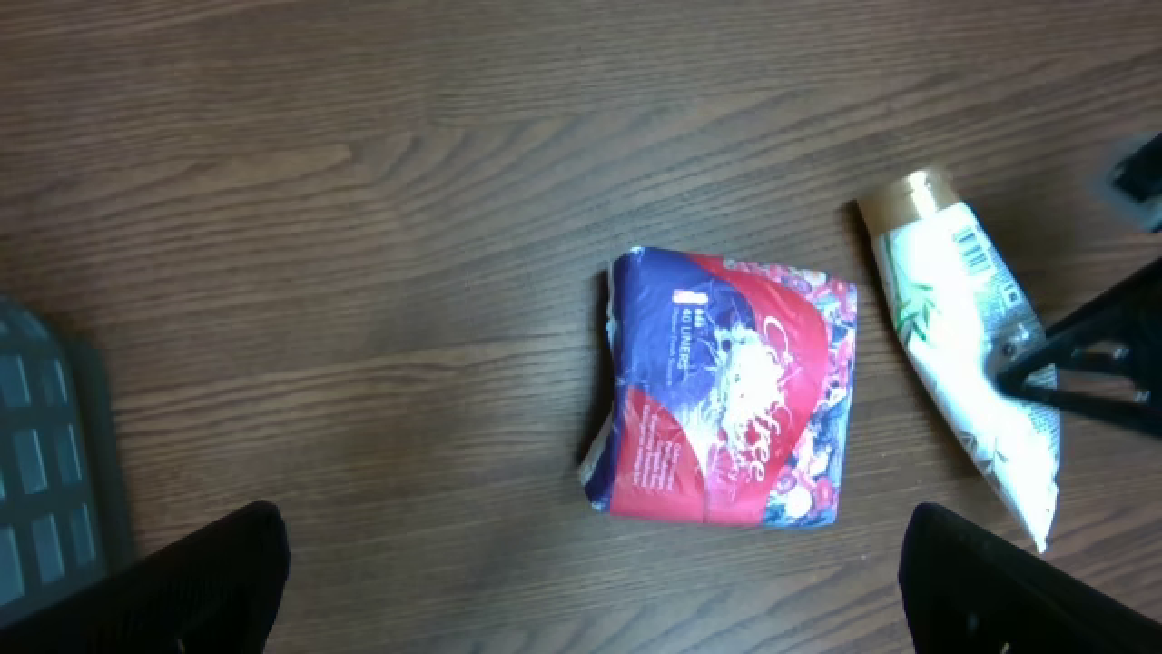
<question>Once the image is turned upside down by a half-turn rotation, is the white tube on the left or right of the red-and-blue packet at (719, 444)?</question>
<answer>left</answer>
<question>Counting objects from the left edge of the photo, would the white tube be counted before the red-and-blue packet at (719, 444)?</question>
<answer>no</answer>
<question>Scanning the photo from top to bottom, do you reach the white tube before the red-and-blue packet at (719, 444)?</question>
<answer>yes</answer>
